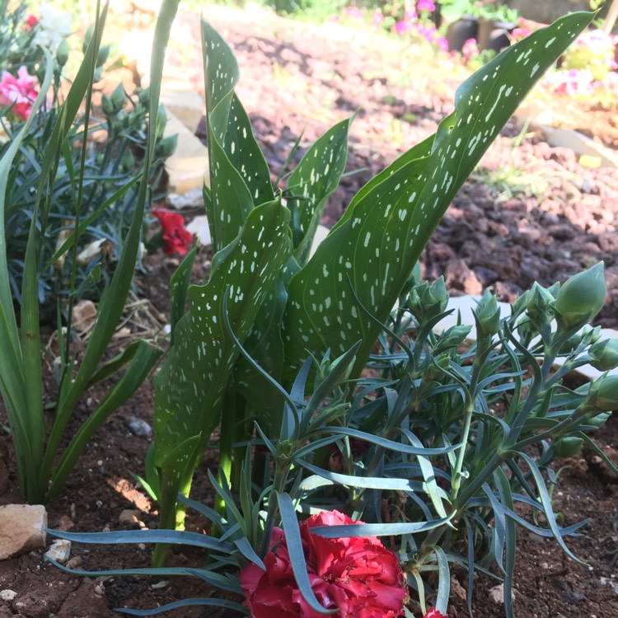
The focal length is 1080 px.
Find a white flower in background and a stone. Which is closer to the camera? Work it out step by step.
White flower in background: pixel (53, 27), depth: about 125.8 cm
Stone: pixel (185, 159), depth: about 191.8 cm
Compare the depths: 125.8 < 191.8
Closer to the camera: white flower in background
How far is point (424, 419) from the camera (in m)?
0.900
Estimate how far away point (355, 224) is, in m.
0.795
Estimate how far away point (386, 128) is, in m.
2.494
